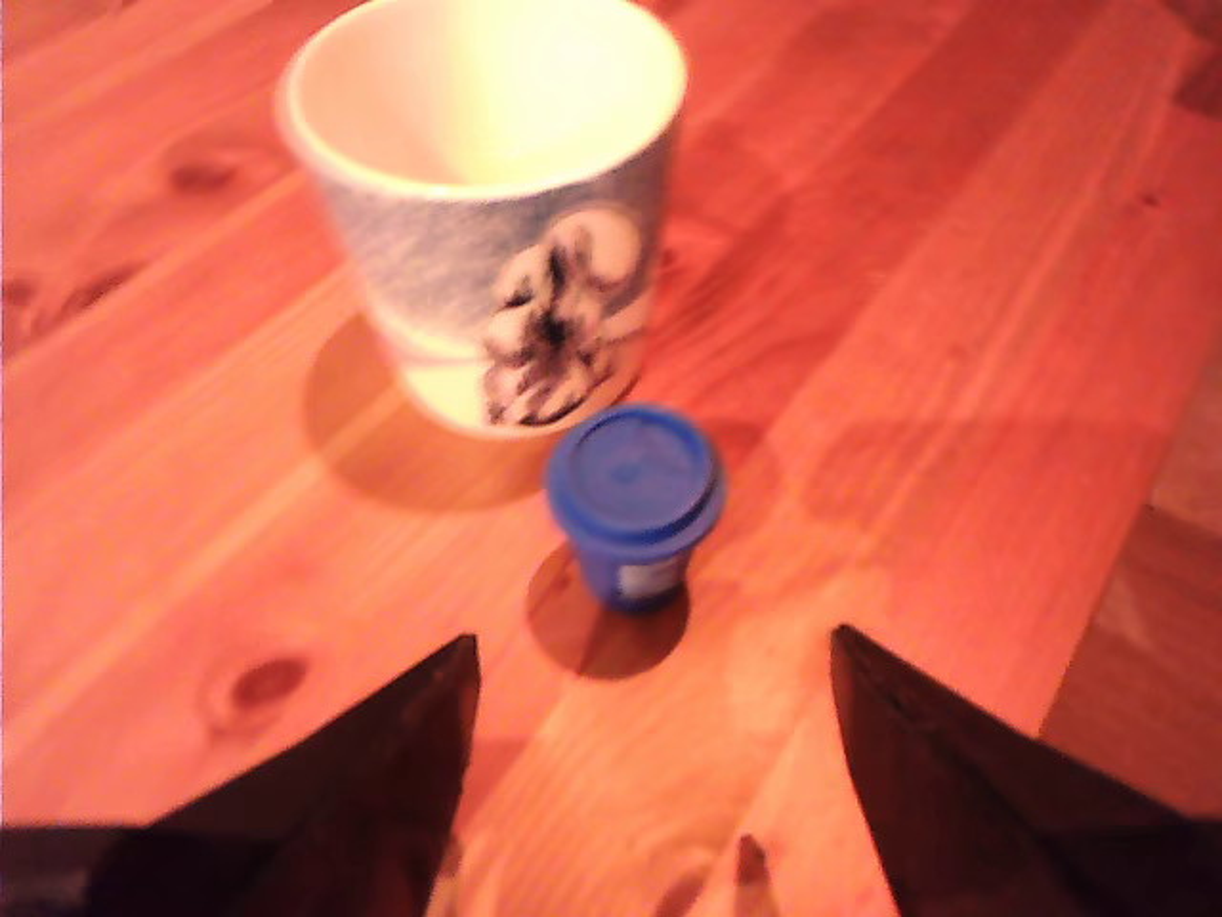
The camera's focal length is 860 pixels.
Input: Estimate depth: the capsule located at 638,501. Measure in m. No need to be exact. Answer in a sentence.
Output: From where the picture was taken, the capsule located at 638,501 is about 0.17m away.
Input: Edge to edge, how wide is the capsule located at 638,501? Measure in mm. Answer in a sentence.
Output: The real-world width of the capsule located at 638,501 is close to 35mm.
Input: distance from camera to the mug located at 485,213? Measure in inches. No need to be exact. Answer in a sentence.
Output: From the lens, the mug located at 485,213 is about 6in away.
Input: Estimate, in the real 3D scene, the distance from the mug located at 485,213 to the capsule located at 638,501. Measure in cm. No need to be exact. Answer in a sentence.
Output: The mug located at 485,213 and the capsule located at 638,501 are 6cm apart.
